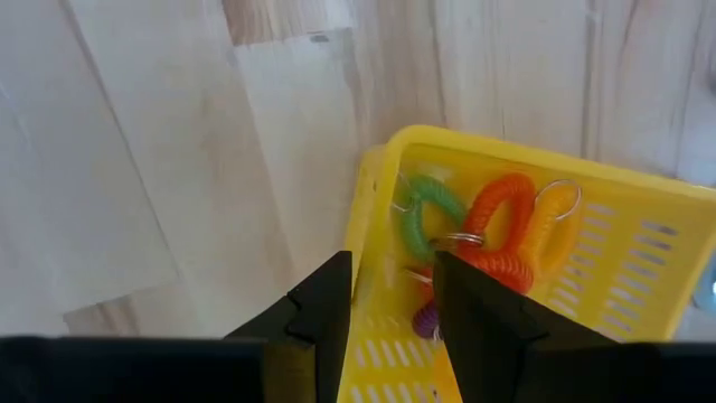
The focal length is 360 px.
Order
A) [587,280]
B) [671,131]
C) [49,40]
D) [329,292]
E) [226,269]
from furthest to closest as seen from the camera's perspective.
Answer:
[671,131]
[587,280]
[226,269]
[49,40]
[329,292]

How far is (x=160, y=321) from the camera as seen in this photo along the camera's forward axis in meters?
0.147

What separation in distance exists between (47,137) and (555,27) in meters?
0.204

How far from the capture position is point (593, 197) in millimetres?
174

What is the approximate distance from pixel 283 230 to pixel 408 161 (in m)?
0.059

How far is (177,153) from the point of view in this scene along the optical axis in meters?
0.131

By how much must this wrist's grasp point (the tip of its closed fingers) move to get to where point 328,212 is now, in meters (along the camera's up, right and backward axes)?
(0.015, -0.024, -0.046)

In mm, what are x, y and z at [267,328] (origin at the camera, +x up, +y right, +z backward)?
(-21, -15, -60)

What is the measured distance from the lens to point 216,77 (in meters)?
0.128

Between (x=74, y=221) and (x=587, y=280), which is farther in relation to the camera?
(x=587, y=280)

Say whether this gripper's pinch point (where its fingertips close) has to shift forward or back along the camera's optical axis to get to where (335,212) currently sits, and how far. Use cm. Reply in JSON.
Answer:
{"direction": "forward", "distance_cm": 4.7}

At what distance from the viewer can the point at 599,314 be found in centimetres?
17.6

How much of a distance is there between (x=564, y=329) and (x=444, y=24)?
12.7 cm

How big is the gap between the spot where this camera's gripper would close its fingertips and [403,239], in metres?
0.049

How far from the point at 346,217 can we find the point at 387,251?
24mm

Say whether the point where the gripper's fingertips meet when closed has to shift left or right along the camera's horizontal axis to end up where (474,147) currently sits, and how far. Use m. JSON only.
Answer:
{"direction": "right", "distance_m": 0.024}

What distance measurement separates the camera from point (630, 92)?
0.185 m

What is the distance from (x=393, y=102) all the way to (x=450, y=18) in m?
0.041

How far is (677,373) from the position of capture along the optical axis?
35 millimetres

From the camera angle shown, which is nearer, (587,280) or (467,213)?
(467,213)

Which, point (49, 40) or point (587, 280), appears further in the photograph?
point (587, 280)

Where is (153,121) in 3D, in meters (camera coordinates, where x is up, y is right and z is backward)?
(0.029, -0.072, -0.126)

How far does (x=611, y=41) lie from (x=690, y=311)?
20.9 cm

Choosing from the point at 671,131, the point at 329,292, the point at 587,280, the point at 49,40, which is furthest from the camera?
the point at 671,131

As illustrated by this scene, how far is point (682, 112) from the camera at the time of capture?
7.87 inches

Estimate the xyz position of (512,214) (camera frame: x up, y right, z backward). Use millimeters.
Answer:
(-5, 71, -167)

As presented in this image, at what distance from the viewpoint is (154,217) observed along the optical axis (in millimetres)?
135
